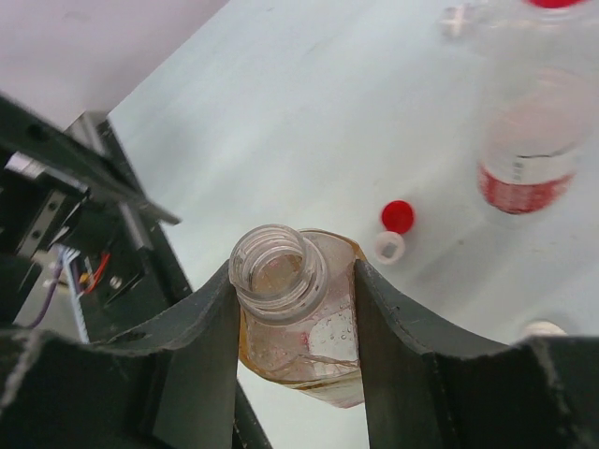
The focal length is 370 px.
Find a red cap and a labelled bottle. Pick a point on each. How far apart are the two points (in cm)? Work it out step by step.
Red cap: at (398, 212), depth ≈ 35.6 cm
Labelled bottle: at (292, 276), depth ≈ 12.2 cm
Difference in the image plane ≈ 10.0 cm
Depth difference = 35.6 - 12.2 = 23.4 cm
Total distance = sqrt(difference in the image plane^2 + depth difference^2) = sqrt(10.0^2 + 23.4^2) = 25.4 cm
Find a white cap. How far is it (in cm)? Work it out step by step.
Pixel: (389, 245)
Edge pixels: (389, 231), (389, 264)
Size in the image = 264 - 231 = 33 px
Actual size ≈ 3.2 cm
Distance from the camera = focal length * actual size / size in the image = 370 * 3.2 / 33 = 35.9 cm
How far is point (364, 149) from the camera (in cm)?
40.8
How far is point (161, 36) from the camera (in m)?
0.659
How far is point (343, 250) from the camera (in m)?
0.146
